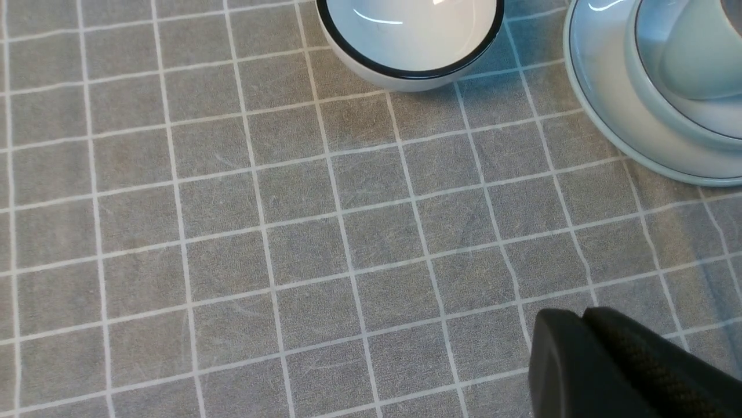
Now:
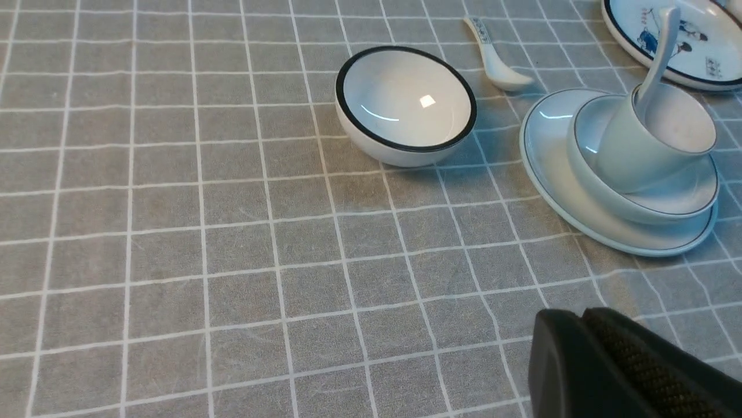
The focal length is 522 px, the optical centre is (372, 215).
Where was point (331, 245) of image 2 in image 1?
[324, 194]
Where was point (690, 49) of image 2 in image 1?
out of view
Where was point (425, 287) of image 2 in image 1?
[435, 240]
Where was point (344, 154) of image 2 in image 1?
[338, 70]
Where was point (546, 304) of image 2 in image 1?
[579, 252]
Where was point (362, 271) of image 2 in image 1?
[360, 224]
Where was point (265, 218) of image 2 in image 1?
[247, 165]
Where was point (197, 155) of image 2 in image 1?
[162, 88]
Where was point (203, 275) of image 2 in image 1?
[180, 241]
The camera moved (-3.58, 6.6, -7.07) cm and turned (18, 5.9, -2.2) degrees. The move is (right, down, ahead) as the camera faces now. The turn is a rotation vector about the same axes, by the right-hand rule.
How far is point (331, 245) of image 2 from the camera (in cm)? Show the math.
In image 1: (324, 194)
Lens distortion: small
Corrected for the turn = (324, 194) rotated by (-18, -5.9, 2.2) degrees = (263, 360)
Shift in y = 360 - 245 = 115 px
Pixels from centre = 360 - 215 = 145 px
Depth = (focal length * move down - pixels from centre * move ahead) / shift = (522 * 6.6 - 145 * (-7.07)) / 115 = (3445.2 - (-1025.15)) / 115 = 4470.35 / 115 = 38.9 cm
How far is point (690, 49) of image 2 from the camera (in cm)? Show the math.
In image 1: out of view, so can't triangulate
Depth by eye ≈ 61.3 cm
